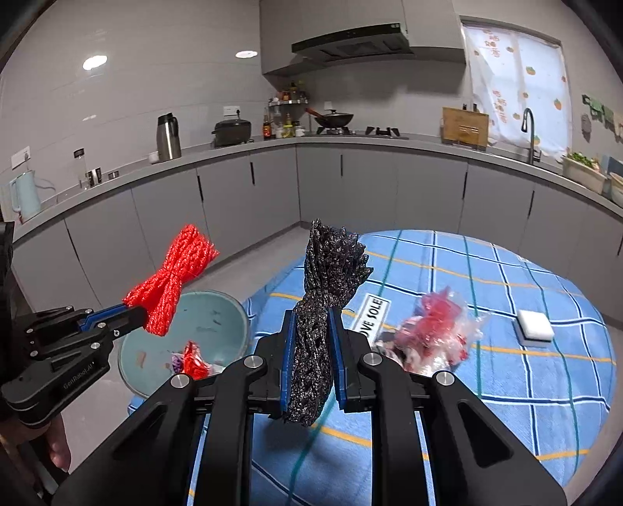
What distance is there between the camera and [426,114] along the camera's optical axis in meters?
1.48

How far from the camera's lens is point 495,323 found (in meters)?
0.26

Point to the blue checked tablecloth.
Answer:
[506,389]

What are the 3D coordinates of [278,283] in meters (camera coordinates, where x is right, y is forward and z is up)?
(-0.046, 0.379, -0.045)

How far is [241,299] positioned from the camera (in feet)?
4.25

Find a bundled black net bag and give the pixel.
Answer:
[323, 311]

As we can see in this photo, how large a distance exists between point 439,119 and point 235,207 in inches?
65.05

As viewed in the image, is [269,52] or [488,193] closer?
[488,193]

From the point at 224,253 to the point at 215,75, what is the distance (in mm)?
1502

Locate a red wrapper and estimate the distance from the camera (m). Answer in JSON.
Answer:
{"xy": [194, 364], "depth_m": 0.354}

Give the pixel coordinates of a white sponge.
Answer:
(534,326)

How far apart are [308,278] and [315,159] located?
169.6 cm

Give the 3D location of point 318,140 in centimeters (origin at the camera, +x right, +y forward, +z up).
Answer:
(7.2, 157.6, 81.6)

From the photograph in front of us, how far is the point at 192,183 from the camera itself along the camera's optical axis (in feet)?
3.89

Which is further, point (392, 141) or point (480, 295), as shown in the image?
point (392, 141)

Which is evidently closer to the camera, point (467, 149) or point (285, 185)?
point (467, 149)

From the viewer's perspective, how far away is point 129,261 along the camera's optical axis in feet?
3.26

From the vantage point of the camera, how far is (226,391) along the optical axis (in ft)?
0.20

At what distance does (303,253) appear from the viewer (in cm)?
170.1

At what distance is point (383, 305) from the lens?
320mm

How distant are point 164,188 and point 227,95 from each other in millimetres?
1189

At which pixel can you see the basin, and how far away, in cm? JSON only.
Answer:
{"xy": [218, 315], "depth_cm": 40.1}
